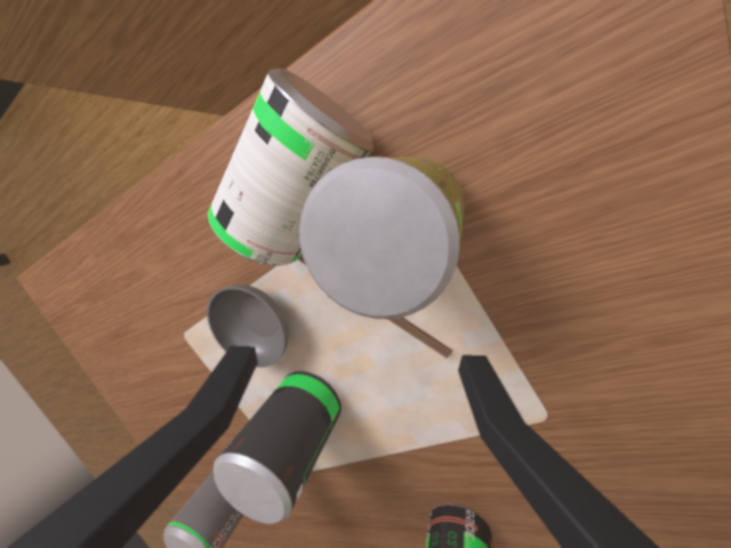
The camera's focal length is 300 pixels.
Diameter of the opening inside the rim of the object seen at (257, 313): 86 millimetres
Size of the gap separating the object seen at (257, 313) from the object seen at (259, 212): 58 millimetres
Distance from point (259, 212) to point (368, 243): 91 millimetres
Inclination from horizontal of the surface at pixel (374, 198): 0 degrees
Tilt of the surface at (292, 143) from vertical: 76 degrees
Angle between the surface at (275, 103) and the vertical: 74 degrees
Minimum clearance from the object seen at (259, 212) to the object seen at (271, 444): 136 millimetres
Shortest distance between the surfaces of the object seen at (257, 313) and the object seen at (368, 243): 115 millimetres
